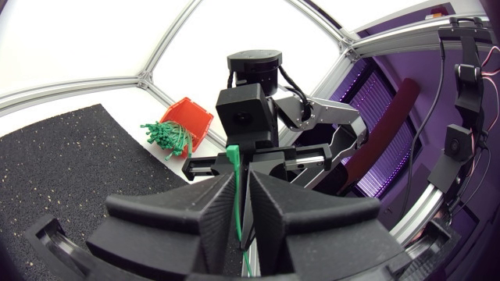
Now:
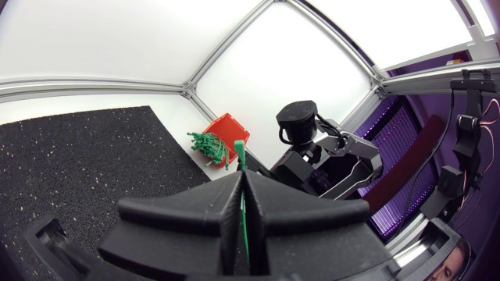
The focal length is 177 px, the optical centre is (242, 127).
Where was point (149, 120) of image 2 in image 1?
[101, 119]
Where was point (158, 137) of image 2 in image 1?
[111, 136]
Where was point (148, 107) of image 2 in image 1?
[99, 105]
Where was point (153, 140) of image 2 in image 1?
[106, 141]
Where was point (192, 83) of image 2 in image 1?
[147, 71]
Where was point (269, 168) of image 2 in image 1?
hidden
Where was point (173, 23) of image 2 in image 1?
[116, 9]
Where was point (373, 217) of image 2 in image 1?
[359, 184]
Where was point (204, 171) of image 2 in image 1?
[166, 165]
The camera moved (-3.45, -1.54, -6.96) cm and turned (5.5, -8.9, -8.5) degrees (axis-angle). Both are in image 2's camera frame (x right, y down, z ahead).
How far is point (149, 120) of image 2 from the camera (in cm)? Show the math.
Match in image 1: (101, 119)
Lens distortion: too large to triangulate
Estimated depth ≈ 51.9 cm
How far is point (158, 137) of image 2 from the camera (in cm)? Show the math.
Match in image 1: (111, 136)
Lens distortion: too large to triangulate
Estimated depth ≈ 49.6 cm
